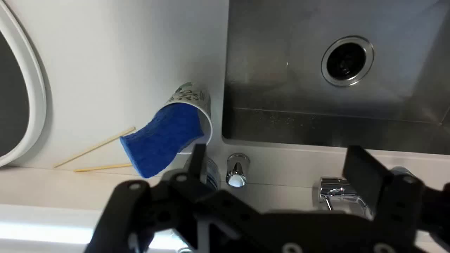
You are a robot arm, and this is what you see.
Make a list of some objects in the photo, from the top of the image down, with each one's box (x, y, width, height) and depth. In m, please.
- stainless steel sink: [222, 0, 228, 154], 0.612 m
- round white-rimmed mirror: [0, 0, 46, 167], 0.448 m
- white cup: [161, 82, 52, 72], 0.381 m
- blue sponge: [120, 103, 84, 75], 0.339 m
- chrome faucet: [225, 153, 25, 35], 0.501 m
- chrome faucet: [319, 177, 54, 42], 0.463 m

